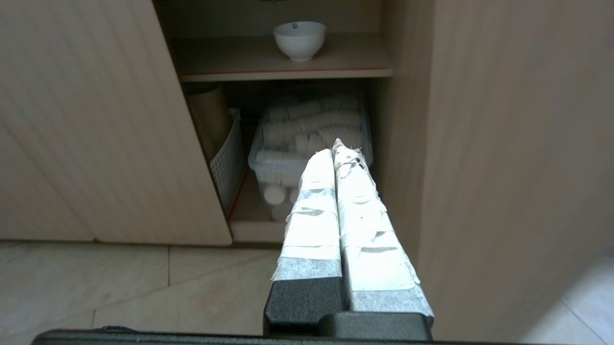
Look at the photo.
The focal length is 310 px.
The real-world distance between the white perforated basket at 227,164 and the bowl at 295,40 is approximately 41 cm.
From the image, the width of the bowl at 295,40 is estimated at 10 cm.
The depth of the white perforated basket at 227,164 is 89 cm.
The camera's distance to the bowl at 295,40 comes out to 64 cm.
